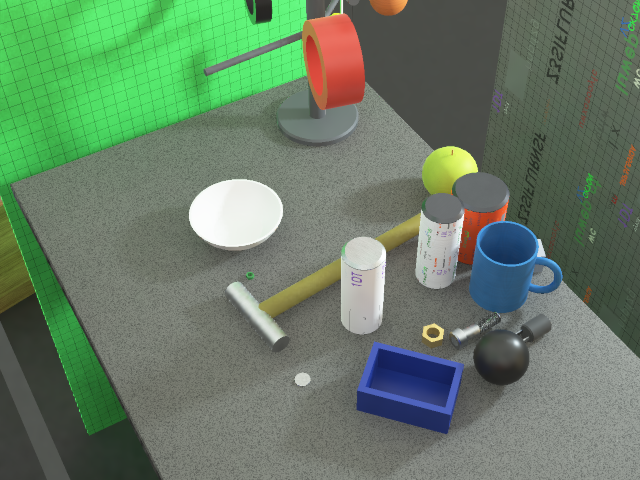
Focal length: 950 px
### How much distance lies between the plug seen at column 535, row 328 and the spot at pixel column 378, row 42, point to point? Roughly is fine.
7 ft

### distance camera the bowl seen at column 236, row 214
Roughly is fine.
4 ft

### is the spot at pixel column 348, row 387 closer than 9.3 ft to the camera
Yep

### What depth does the camera see the spot at pixel column 202, row 167 at? Roughly is fine.
5 ft

### What's the z-distance of the can seen at column 439, row 240 from the camera? Roughly is fine.
4 ft

